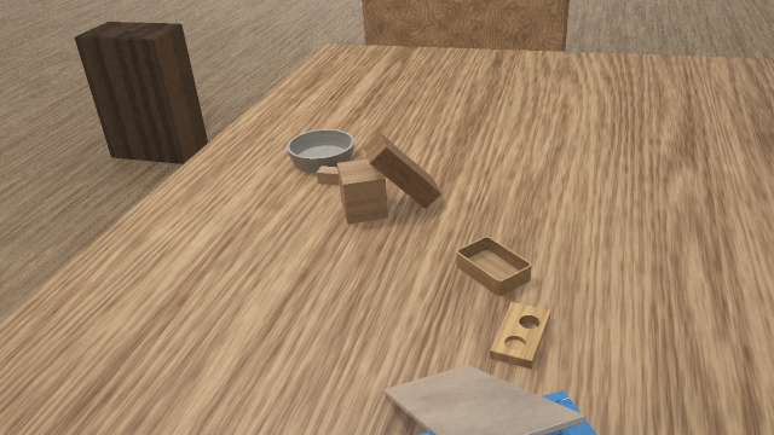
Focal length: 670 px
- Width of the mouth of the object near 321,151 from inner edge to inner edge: 0.08 metres
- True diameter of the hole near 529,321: 0.02 metres
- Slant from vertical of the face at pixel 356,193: 0 degrees
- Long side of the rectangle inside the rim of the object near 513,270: 0.06 metres
